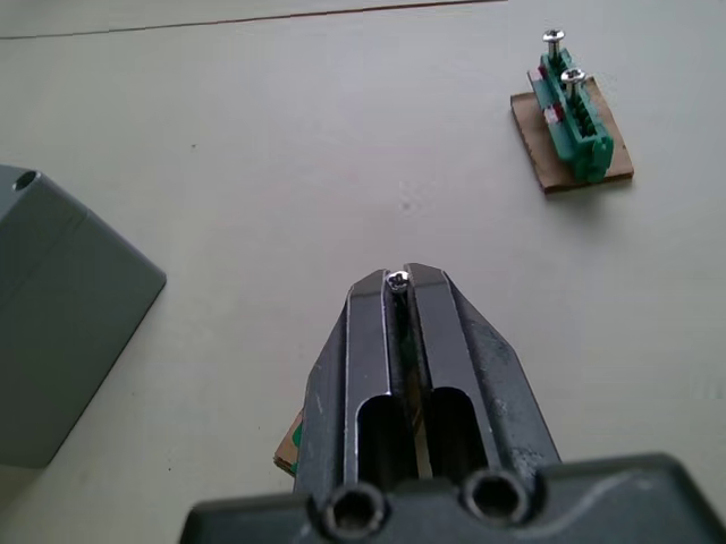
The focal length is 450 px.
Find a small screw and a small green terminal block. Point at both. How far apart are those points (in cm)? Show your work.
Small screw: at (553, 36), depth ≈ 13.6 cm
Small green terminal block: at (581, 136), depth ≈ 12.3 cm
Offset across the image ≈ 3.5 cm
Depth offset = 13.6 - 12.3 = 1.3 cm
Distance = √(offset across the image² + depth offset²) = √(3.5² + 1.3²) = 3.7 cm
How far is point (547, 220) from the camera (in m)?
0.122
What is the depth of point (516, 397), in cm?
6.3
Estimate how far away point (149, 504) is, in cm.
10.8
